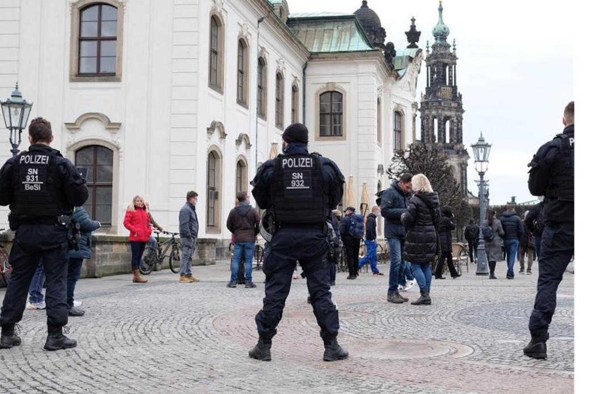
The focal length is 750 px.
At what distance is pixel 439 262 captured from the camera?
17.9 m

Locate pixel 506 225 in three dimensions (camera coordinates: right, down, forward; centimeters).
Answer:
(520, 70, 1855)

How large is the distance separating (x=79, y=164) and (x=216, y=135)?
4313 mm

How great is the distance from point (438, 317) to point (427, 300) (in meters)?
1.41

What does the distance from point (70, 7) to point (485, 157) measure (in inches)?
513

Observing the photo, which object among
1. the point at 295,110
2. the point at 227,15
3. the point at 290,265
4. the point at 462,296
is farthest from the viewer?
the point at 295,110

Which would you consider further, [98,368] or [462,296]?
[462,296]

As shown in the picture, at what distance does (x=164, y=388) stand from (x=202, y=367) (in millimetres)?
746

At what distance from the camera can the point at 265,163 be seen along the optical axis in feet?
21.7

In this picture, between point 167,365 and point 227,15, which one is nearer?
point 167,365

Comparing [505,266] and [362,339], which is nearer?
[362,339]

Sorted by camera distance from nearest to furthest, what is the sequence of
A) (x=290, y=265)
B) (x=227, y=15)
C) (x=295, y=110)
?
(x=290, y=265)
(x=227, y=15)
(x=295, y=110)

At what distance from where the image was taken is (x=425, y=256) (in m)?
10.3

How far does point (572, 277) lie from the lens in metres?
18.2

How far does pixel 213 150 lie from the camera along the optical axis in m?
23.5

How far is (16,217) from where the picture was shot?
6793 millimetres

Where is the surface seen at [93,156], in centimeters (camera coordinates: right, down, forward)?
(-597, -118, 2212)

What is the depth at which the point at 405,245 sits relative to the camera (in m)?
10.5

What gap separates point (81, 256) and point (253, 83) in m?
19.1

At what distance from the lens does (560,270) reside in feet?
20.8

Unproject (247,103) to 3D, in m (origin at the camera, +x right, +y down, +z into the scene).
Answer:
(-1.74, -3.37, 26.95)

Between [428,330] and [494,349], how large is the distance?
1318 millimetres

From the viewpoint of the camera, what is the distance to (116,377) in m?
5.65
